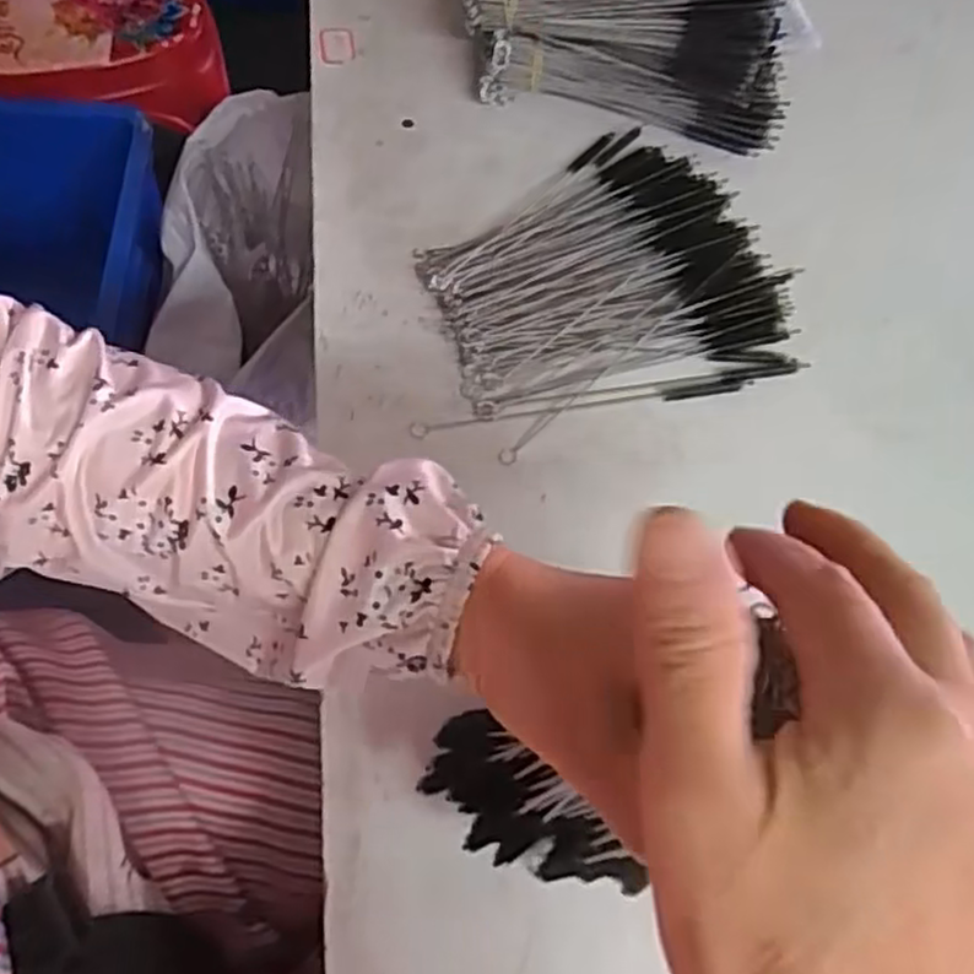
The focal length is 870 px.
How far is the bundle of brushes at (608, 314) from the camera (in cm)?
52.2
